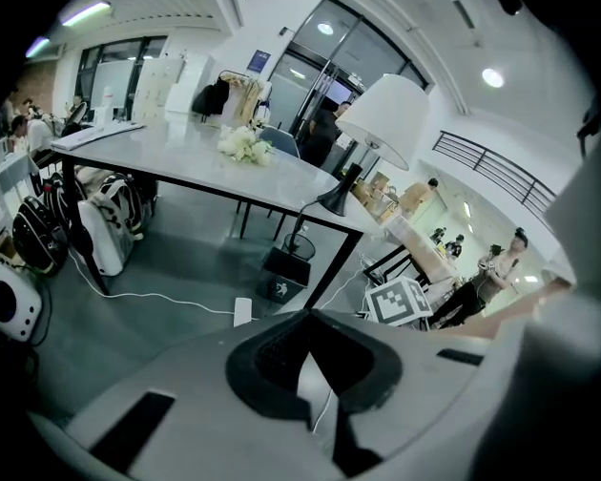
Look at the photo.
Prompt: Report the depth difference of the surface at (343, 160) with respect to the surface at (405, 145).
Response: Depth-wise, the surface at (343, 160) exceeds the surface at (405, 145) by 322.6cm.

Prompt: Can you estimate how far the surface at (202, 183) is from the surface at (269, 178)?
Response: The real-world distance between the surface at (269, 178) and the surface at (202, 183) is approximately 16.7cm.

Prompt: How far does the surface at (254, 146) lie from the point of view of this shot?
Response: Along the camera's viewing axis, the surface at (254, 146) is 35.4cm out.

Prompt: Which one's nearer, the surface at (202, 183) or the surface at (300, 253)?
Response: Of the surface at (202, 183) and the surface at (300, 253), the one in front from the camera's view is the surface at (202, 183).

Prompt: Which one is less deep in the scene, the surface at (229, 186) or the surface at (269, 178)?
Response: The surface at (229, 186) and the surface at (269, 178) differ in depth, and the closer of them is the surface at (229, 186).

